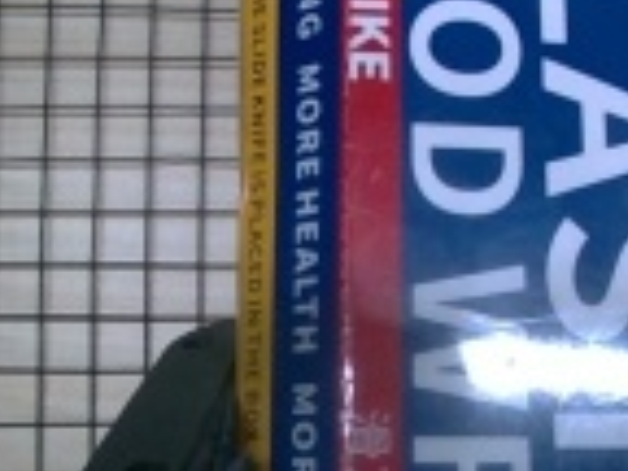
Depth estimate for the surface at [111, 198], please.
244 mm
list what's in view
A printed box, a dark object partly behind it at the bottom, and a pale surface with a dark grid.
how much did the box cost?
can't tell from the photo
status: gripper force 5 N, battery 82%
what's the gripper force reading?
5 N
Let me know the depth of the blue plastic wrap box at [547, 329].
82 mm
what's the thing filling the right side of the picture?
It's a mostly blue box with red and yellow stripes and large white lettering, probably food wrap.
